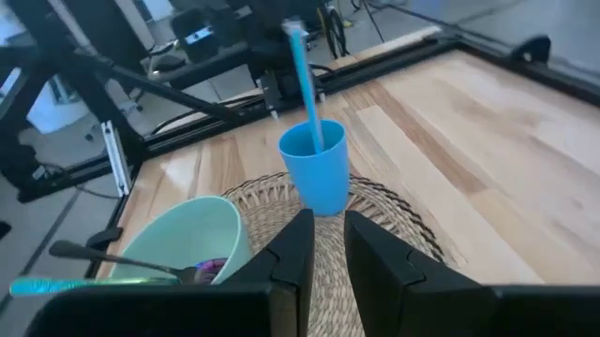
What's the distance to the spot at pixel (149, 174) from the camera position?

63.2cm

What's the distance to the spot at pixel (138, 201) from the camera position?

55.8cm

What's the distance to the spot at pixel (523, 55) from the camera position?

52.9cm

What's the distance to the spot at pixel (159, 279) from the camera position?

32.1cm

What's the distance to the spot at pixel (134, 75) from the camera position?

59.5cm

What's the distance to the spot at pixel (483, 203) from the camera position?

34.3cm

